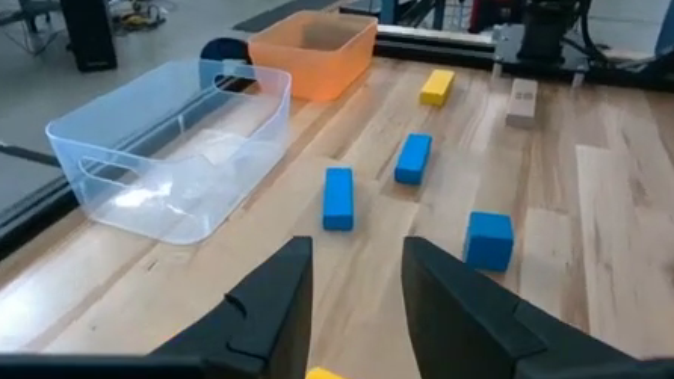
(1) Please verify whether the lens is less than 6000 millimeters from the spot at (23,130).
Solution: Yes.
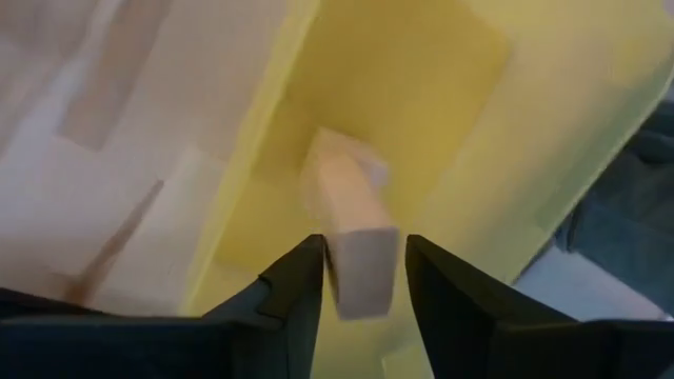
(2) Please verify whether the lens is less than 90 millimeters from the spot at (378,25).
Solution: No.
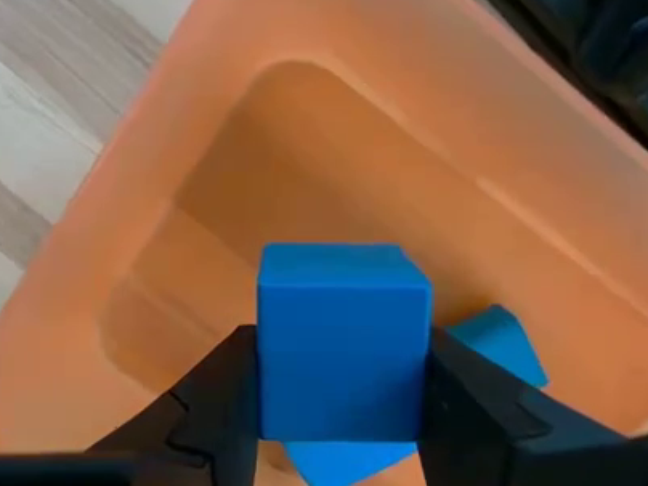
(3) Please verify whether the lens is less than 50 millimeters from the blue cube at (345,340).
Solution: No.
